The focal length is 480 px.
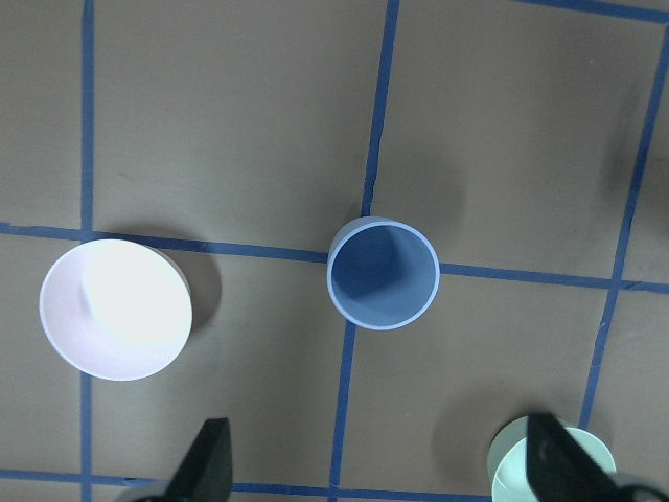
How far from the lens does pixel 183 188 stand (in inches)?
16.34

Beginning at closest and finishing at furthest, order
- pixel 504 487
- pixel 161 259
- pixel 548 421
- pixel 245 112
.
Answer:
pixel 548 421 < pixel 161 259 < pixel 245 112 < pixel 504 487

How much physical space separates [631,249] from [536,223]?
0.319 ft

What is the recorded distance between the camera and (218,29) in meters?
0.391

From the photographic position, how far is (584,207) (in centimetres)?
44.1

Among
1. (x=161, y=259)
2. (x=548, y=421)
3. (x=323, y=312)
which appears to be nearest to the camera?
(x=548, y=421)

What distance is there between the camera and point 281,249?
0.431 m

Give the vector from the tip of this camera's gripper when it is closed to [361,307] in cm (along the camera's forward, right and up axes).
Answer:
(21.2, 0.6, 1.5)

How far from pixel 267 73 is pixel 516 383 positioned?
0.368 m

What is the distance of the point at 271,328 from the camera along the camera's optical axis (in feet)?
1.461

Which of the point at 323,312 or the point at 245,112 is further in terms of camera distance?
the point at 323,312

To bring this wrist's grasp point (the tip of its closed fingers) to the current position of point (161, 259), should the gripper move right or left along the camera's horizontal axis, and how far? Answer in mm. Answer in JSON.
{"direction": "left", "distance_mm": 150}

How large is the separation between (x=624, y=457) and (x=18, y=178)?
63.4 centimetres

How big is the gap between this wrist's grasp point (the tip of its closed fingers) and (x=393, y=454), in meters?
0.352

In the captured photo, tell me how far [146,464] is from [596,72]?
0.544 meters

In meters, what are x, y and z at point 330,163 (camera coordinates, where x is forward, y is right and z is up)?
(0.419, -0.006, 0.077)

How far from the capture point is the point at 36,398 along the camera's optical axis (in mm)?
446

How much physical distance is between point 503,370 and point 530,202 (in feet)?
0.536

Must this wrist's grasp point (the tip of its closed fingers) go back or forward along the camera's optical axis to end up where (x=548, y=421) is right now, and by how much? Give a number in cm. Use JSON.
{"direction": "back", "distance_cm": 2.2}

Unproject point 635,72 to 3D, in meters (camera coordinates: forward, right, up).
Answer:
(0.419, 0.258, 0.156)

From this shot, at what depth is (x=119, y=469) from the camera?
46.5 cm

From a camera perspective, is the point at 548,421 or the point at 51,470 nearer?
the point at 548,421

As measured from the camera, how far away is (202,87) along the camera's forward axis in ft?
1.310

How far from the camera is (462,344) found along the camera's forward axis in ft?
1.512

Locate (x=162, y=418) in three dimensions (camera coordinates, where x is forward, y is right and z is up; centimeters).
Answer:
(45.7, -16.5, -15.6)

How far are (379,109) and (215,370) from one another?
0.912 ft

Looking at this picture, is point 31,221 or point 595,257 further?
point 595,257
